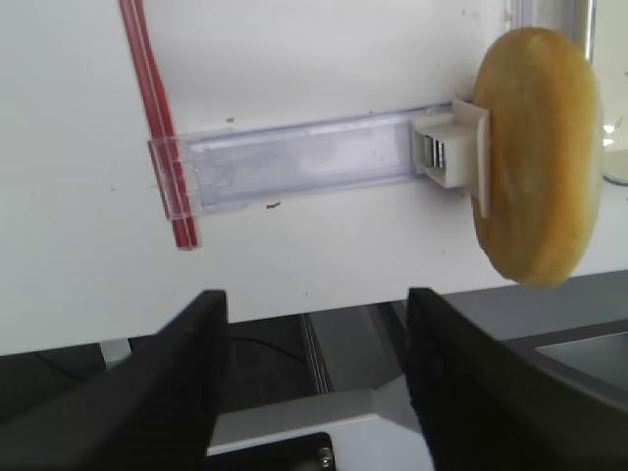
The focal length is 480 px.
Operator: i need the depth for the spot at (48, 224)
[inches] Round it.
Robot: The distance from the camera to the spot at (48, 224) is 9 in.
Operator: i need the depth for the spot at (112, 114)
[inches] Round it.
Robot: The distance from the camera to the spot at (112, 114) is 8 in.
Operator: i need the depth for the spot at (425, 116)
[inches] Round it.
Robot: The distance from the camera to the spot at (425, 116) is 9 in.
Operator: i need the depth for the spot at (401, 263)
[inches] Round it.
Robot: The distance from the camera to the spot at (401, 263) is 10 in.
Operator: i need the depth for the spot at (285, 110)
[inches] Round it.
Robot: The distance from the camera to the spot at (285, 110) is 9 in.
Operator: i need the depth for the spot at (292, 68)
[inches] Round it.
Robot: The distance from the camera to the spot at (292, 68) is 8 in.
